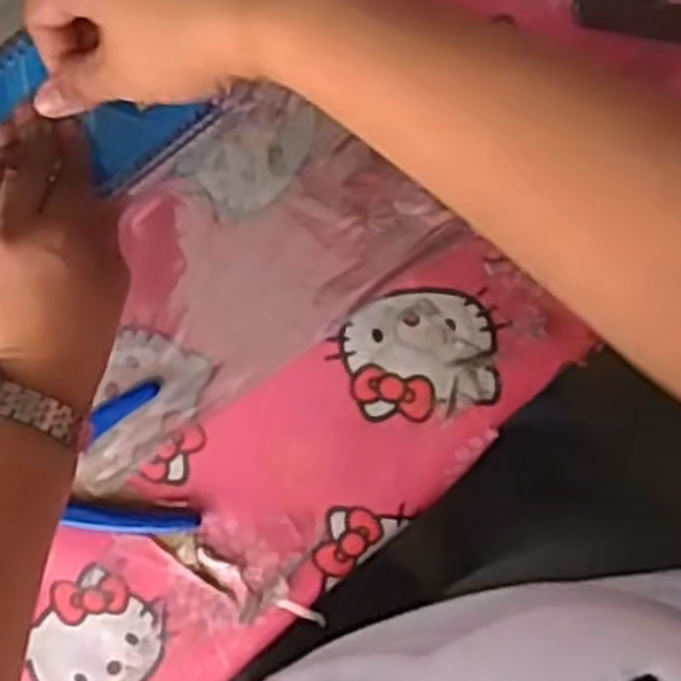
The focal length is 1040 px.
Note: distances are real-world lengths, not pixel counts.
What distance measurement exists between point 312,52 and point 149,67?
6.9 centimetres

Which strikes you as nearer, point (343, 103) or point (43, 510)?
point (343, 103)

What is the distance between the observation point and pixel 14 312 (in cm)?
44.4

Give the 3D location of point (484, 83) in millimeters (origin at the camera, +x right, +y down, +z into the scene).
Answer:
(49, -88, 351)

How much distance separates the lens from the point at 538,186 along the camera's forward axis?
35.1 centimetres

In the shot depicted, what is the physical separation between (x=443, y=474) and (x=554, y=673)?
31.9cm

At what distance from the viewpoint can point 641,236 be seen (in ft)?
1.093

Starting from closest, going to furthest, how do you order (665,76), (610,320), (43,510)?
(610,320)
(43,510)
(665,76)

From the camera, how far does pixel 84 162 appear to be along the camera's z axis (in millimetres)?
484

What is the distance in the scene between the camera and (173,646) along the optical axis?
60.5cm

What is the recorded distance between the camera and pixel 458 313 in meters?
0.569

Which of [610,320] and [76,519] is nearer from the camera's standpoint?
[610,320]

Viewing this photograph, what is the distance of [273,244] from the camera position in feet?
1.844

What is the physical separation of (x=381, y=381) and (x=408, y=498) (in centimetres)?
6.6

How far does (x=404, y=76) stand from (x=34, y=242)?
0.592 feet

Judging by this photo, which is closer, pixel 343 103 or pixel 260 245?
pixel 343 103

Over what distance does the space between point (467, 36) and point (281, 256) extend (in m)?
0.234

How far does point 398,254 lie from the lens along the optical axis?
55.7 cm

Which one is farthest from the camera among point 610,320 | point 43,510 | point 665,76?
point 665,76

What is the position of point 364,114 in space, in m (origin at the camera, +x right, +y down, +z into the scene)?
(0.009, -0.081, 0.364)

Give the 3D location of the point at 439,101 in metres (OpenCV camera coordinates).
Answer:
(0.034, -0.083, 0.356)

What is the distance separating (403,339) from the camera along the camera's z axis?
0.572m

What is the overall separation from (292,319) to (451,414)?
0.330 ft
